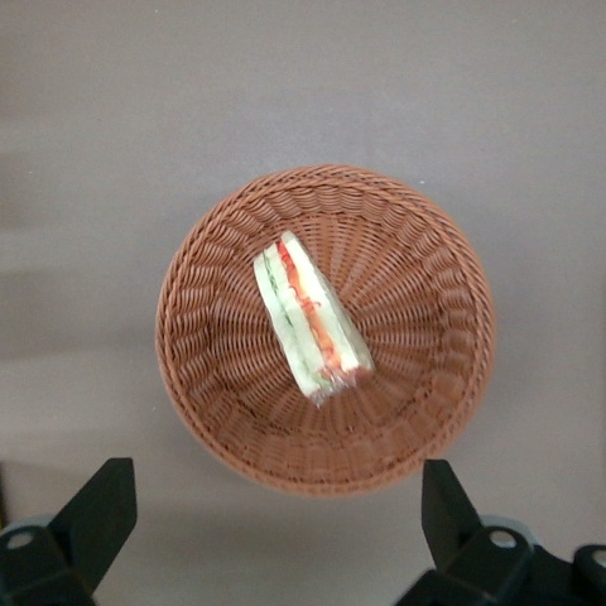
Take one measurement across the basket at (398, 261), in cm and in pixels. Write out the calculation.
Real span: about 29.1 cm
Opposite edges: (188, 424), (463, 235)
Span in pixels = sqrt((463 - 188)^2 + (424 - 235)^2) = 334 px
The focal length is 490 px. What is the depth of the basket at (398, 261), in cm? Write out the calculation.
Distance = focal length * real span / span in pixels = 490 * 29.1 / 334 = 42.7 cm
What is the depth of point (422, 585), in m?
0.08
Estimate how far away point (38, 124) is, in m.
0.45
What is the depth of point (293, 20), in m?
0.43
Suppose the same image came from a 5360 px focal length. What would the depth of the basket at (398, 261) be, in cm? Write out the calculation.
Distance = focal length * real span / span in pixels = 5360 * 29.1 / 334 = 467.0 cm
